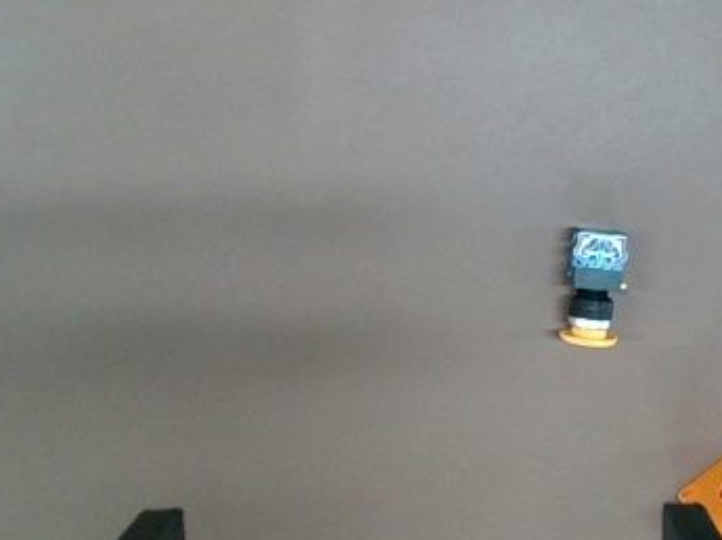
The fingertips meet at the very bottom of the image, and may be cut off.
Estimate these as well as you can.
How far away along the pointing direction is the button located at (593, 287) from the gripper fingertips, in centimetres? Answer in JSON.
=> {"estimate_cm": 37.7}
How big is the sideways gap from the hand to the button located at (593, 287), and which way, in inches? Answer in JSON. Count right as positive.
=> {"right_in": 3.6}
